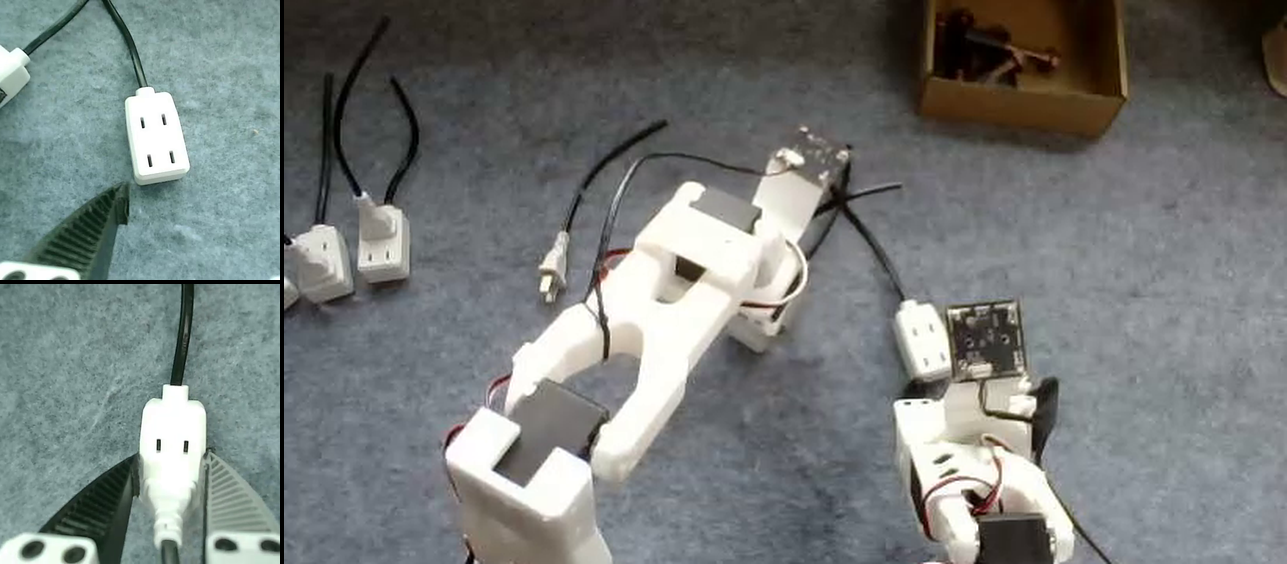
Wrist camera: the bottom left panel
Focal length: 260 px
What's the length of the vector from the white outlet socket at x=173, y=430 to the white two-prong plug at x=166, y=508?
[a] 2 centimetres [b] 3 centimetres [c] 5 centimetres
-> b
What's the length of the vector from the surface at x=262, y=370 to the surface at x=220, y=373? Roughly is fine.
-> 2 centimetres.
What's the length of the vector from the surface at x=83, y=319 to the surface at x=45, y=422?
[a] 11 centimetres [b] 5 centimetres [c] 24 centimetres
-> b
What's the length of the vector from the surface at x=209, y=390 to the surface at x=157, y=466?
[a] 10 centimetres [b] 1 centimetre [c] 4 centimetres [d] 2 centimetres
-> c
What's the distance from my viewpoint to the white two-prong plug at x=166, y=508?
[a] 21 centimetres [b] 10 centimetres
-> b
Give me the range from the camera to the surface at x=220, y=373.
[a] 7 centimetres [b] 12 centimetres
-> b
What distance is the white outlet socket at x=173, y=430 from the camera at?
[a] 6 centimetres [b] 11 centimetres
-> b
